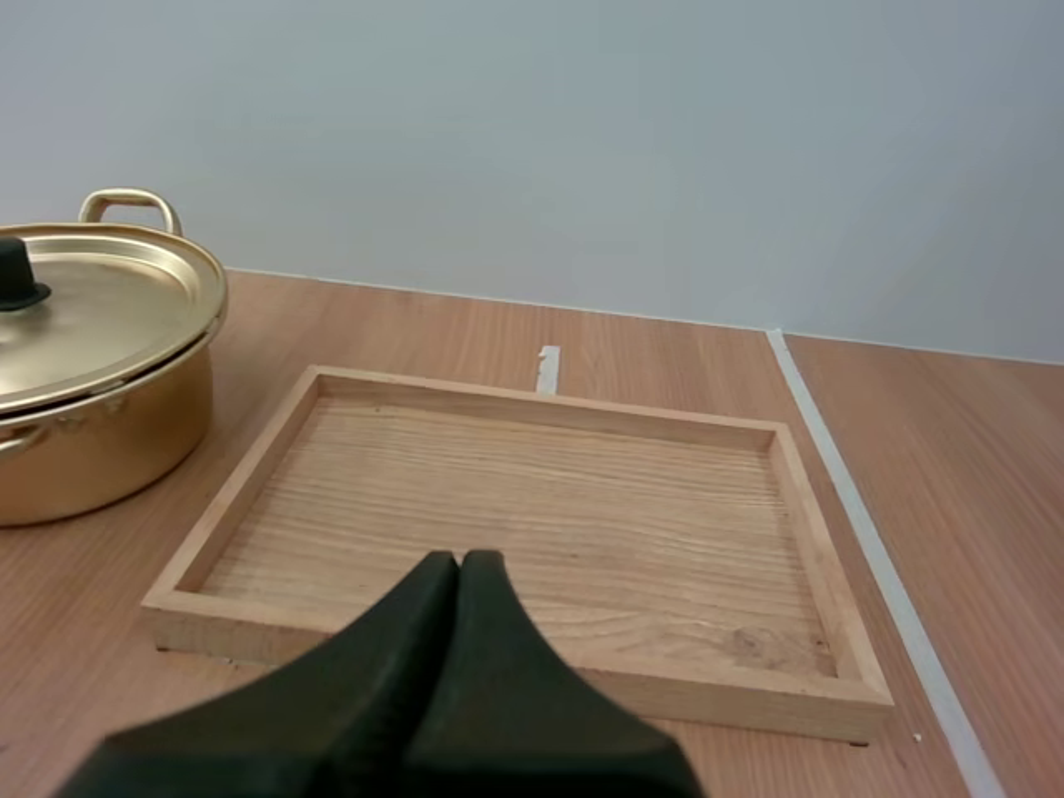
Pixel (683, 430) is 0.7 in above the table.
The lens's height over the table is 8.7 in.
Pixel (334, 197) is 2.6 in above the table.
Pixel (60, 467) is 1.3 in above the table.
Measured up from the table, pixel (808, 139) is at 5.4 in.
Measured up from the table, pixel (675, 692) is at 0.7 in.
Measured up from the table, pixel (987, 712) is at 0.0 in.
